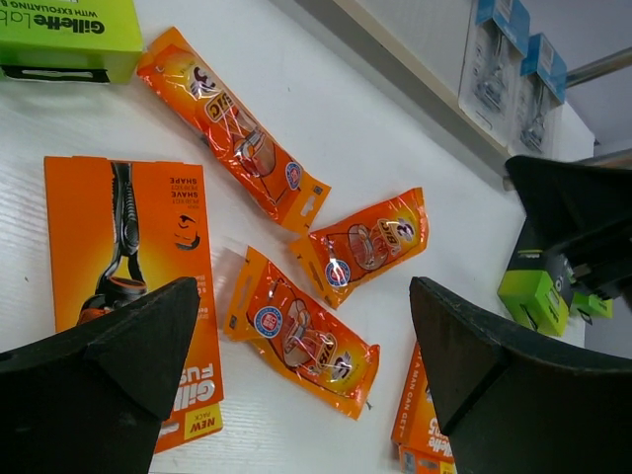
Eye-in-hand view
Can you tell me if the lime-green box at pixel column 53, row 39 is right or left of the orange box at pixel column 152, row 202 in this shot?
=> left
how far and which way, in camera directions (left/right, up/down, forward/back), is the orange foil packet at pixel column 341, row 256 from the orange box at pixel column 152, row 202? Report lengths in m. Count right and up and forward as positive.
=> [+0.135, -0.040, +0.104]
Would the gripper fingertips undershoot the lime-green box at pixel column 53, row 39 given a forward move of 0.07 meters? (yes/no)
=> yes
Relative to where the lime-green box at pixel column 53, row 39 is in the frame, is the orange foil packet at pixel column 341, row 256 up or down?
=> down
